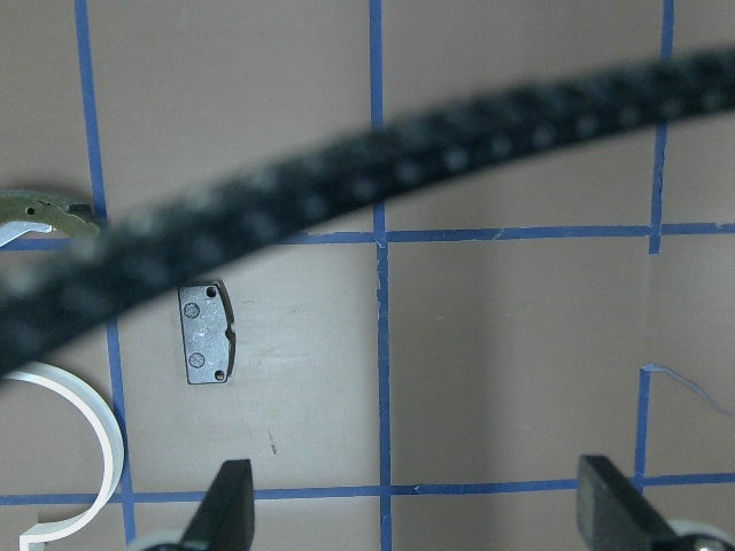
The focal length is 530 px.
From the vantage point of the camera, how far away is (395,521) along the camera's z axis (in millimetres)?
508

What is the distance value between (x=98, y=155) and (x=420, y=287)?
11.73 inches

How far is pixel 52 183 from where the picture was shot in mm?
453

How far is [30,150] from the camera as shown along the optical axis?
44.8 centimetres

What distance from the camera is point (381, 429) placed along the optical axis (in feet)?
1.62

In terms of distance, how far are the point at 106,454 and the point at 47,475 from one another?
7.9cm

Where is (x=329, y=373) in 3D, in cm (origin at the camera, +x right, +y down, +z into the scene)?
(-3.8, 8.7, 48.4)

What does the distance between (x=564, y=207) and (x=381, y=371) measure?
0.22m

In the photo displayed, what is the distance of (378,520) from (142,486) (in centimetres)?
22.3

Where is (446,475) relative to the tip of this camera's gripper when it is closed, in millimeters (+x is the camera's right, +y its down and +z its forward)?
(59, 129, 341)

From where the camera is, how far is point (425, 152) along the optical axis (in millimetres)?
145

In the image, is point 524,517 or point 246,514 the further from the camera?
point 524,517

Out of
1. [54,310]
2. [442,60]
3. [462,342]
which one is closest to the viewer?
[54,310]

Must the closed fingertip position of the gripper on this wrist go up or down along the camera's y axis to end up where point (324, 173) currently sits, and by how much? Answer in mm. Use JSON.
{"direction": "up", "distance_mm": 81}

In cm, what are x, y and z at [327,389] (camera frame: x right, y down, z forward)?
(-3.9, 10.2, 48.6)

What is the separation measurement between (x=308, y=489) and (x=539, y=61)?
43.3 cm

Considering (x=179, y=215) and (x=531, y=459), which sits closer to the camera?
(x=179, y=215)

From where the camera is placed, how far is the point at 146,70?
0.44 m

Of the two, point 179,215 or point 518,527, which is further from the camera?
point 518,527

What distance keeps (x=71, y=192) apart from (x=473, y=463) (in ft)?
1.42

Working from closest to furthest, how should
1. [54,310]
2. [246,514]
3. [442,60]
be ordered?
1. [54,310]
2. [246,514]
3. [442,60]

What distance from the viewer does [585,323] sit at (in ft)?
1.58

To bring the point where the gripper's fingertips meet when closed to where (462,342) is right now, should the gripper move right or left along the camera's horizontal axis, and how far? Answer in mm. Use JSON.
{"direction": "right", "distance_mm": 70}

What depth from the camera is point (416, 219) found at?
464mm

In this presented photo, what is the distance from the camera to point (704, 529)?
0.52m

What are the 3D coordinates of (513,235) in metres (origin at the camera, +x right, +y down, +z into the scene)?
(0.126, -0.037, 0.468)

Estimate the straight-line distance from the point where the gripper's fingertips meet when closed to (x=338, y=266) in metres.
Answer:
0.32
